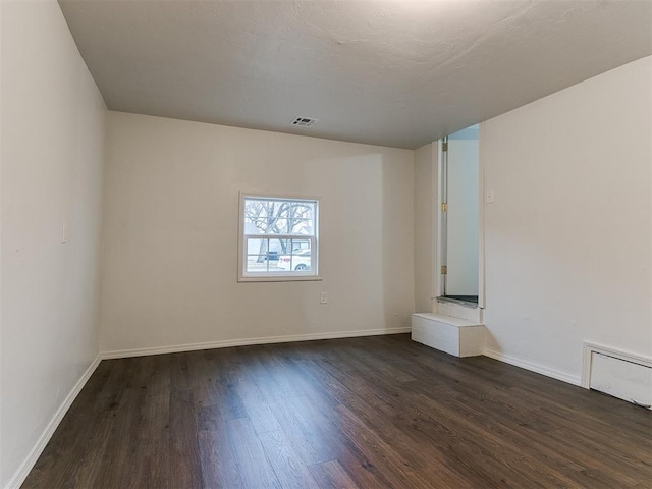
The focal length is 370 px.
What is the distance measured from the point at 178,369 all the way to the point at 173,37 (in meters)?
2.57

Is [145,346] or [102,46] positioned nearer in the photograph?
[102,46]

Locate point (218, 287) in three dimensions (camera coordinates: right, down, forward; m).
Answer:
(-1.15, 0.46, 3.96)

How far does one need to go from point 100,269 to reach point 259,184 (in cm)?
177

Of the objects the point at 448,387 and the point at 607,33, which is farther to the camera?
the point at 448,387

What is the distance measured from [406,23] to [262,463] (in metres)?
2.50

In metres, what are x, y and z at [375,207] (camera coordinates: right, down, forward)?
(0.63, -0.48, 4.73)

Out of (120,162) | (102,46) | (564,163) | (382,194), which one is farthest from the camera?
(382,194)

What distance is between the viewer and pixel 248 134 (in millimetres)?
4121

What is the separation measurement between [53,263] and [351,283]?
3133 mm

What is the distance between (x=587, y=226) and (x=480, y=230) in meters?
1.06

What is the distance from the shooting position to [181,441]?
2008 millimetres

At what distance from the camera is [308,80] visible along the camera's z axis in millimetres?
2918

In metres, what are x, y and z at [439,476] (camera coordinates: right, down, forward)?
(0.52, 1.07, 1.71)

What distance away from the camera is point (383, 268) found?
475 cm

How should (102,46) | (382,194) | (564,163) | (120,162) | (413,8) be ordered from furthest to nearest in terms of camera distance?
(382,194)
(120,162)
(564,163)
(102,46)
(413,8)

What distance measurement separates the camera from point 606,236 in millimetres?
2764

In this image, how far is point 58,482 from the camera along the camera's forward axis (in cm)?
164

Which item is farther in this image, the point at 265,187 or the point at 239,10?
the point at 265,187

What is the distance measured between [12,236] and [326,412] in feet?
6.29

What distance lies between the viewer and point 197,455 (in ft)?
6.14

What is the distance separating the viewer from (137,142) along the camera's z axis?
145 inches

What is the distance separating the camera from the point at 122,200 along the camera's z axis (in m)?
3.63
